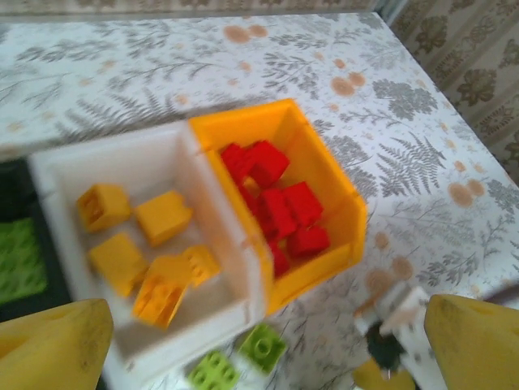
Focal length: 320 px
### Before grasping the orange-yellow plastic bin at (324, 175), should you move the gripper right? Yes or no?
yes

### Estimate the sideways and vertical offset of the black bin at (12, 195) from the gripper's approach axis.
To center the black bin at (12, 195) on the tool axis, the gripper moves 19.0cm to the left and 3.1cm down.

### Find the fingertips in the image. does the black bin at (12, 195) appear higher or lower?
The black bin at (12, 195) is higher in the image.

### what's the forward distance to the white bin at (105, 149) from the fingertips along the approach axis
16.8cm or so.

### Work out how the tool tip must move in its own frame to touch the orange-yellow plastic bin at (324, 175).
Move the gripper 6.0cm to the right, 4.8cm down and 22.6cm forward.

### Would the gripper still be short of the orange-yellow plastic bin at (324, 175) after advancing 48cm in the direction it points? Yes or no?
no

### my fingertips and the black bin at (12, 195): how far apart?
Something like 23.9cm.

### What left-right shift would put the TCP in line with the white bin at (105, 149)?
Just about 12.5cm to the left.

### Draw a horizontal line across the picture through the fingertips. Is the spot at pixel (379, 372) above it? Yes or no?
No.

